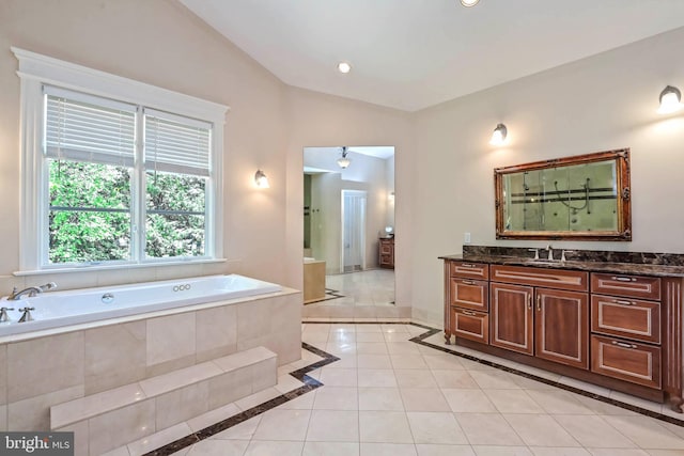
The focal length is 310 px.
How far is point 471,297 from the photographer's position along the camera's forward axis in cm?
308

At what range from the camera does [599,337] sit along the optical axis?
2.32m

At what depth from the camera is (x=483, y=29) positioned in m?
2.64

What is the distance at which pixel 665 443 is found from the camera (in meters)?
1.76

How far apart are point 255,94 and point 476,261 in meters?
3.16

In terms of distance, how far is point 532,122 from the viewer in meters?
3.09

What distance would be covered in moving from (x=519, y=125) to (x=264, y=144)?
114 inches

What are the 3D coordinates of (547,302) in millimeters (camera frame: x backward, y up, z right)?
(-2576, -619, 1703)

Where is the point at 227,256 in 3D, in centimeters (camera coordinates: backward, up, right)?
(-354, -33, -131)

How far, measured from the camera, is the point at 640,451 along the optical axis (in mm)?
1707

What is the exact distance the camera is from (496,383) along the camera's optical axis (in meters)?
2.46

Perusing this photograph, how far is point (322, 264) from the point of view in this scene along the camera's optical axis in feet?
16.1

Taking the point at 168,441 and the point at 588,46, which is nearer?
the point at 168,441

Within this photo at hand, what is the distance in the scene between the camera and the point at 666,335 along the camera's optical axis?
81.3 inches

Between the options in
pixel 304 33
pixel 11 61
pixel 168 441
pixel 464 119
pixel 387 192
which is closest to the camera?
pixel 168 441

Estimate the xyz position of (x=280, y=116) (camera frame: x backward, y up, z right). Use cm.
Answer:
(-410, 146, -81)

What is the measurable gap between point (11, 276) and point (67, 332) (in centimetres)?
105

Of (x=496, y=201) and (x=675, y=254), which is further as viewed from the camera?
(x=496, y=201)

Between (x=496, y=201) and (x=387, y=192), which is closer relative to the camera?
(x=496, y=201)

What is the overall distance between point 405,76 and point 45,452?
408 centimetres

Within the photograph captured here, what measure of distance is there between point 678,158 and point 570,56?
1.20 meters

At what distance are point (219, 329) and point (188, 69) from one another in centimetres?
264

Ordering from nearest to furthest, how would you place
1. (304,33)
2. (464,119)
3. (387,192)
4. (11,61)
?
(11,61)
(304,33)
(464,119)
(387,192)
